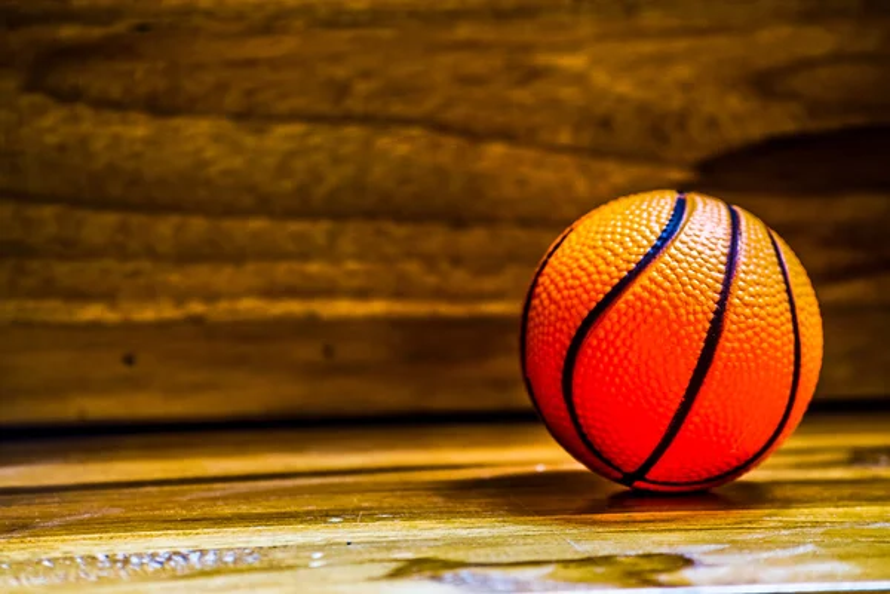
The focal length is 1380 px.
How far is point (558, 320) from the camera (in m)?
0.35
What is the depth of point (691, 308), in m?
0.34
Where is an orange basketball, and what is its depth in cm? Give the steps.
Location: (669, 340)
Edge pixels: (533, 284), (809, 397)
Apparent span = √((809 − 533)² + (397 − 284)²) = 298 px
True span ≈ 7.4 cm
Depth = focal length × true span ÷ apparent span = 1380 × 7.4 ÷ 298 = 34.3 cm
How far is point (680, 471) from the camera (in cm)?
34.8
